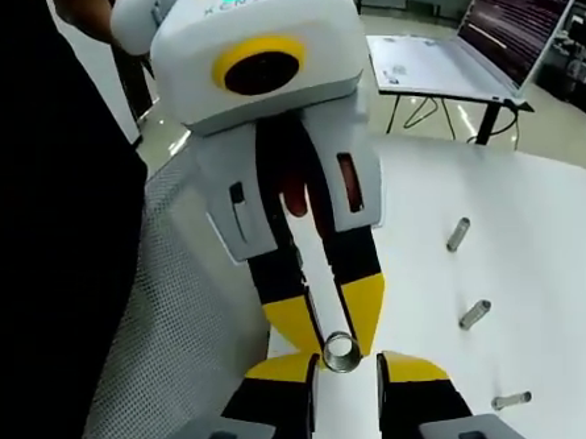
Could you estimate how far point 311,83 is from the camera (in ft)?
0.294

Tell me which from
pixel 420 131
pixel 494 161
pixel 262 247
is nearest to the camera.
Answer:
pixel 262 247

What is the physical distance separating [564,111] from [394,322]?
4.533 meters

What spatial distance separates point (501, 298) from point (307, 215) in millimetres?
286

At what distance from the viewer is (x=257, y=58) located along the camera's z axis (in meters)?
0.067

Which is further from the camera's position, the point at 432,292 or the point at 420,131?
the point at 420,131

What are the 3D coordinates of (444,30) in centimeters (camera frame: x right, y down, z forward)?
(262.8, -364.6, 379.7)

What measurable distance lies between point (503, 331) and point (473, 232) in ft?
0.501

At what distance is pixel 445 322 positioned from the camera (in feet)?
0.867

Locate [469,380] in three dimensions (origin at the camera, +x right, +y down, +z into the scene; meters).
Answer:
(0.180, 0.171, 0.215)

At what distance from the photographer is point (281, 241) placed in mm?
124

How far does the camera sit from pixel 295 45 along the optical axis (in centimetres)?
6.5

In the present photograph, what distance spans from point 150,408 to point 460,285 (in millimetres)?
365

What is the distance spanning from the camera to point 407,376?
7.9 centimetres

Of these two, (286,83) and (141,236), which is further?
(141,236)

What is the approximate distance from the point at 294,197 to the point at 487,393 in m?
0.284

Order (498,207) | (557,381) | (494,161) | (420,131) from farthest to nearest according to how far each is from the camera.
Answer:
(420,131) → (494,161) → (498,207) → (557,381)

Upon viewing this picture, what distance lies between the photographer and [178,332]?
9.06 inches

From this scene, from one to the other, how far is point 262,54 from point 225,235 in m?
0.081

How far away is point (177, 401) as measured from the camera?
0.691 ft

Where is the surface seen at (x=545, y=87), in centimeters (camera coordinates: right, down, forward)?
(389.0, -226.6, 270.4)

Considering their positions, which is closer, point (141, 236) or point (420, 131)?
point (141, 236)

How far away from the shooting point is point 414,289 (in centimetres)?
29.7
